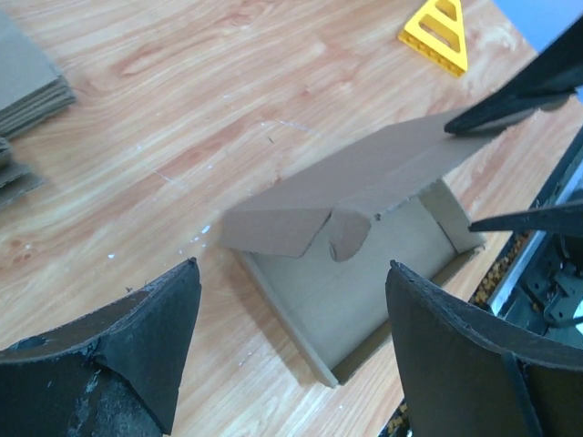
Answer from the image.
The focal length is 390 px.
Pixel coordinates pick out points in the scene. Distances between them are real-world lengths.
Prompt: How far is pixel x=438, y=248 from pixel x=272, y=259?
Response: 176 mm

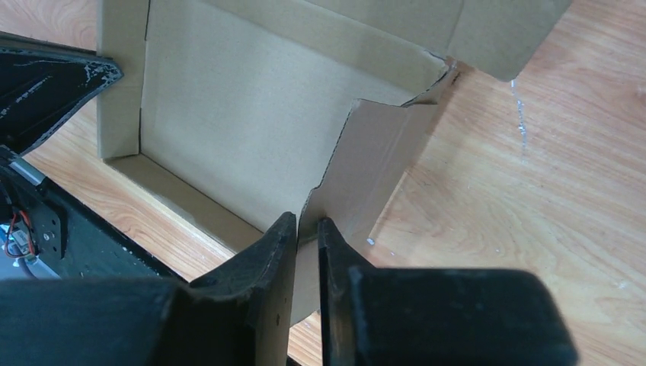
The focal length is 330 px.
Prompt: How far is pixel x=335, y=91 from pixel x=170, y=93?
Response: 129 mm

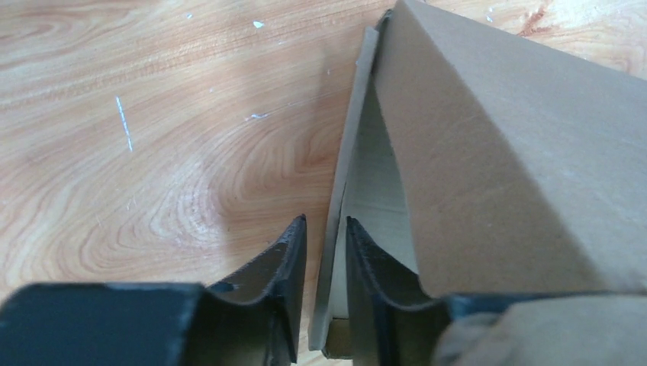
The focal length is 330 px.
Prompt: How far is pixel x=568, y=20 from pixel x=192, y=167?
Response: 210 mm

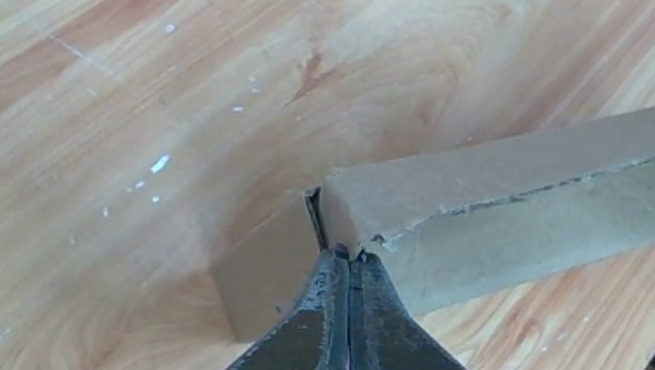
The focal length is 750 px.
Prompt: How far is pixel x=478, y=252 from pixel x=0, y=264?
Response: 165 mm

